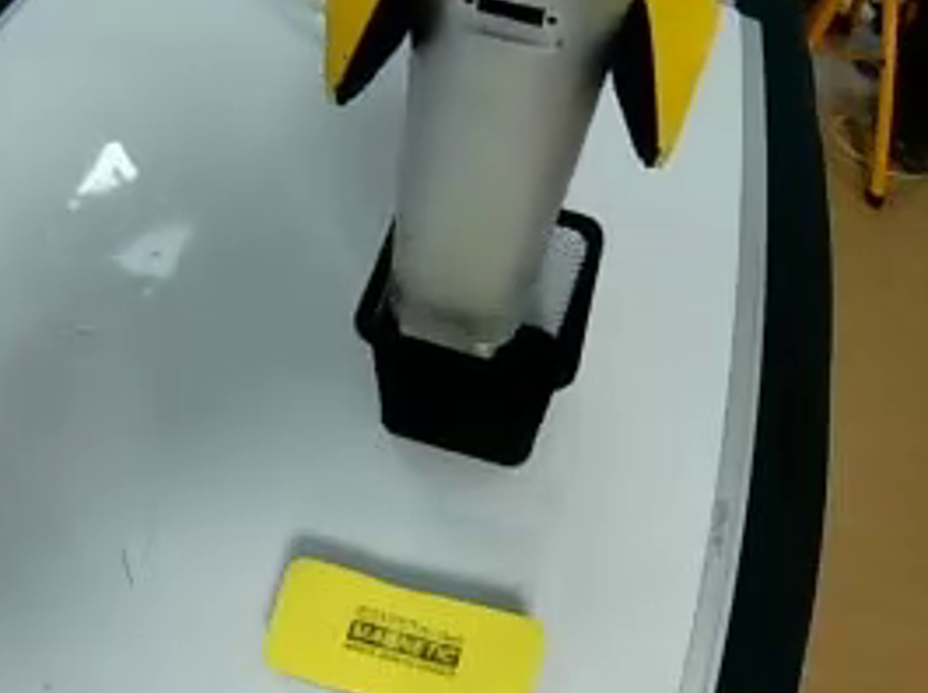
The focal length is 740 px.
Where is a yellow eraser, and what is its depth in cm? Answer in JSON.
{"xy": [428, 652], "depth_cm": 28.5}
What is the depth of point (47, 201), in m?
0.39
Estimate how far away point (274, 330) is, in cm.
36.3
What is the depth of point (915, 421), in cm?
124.8
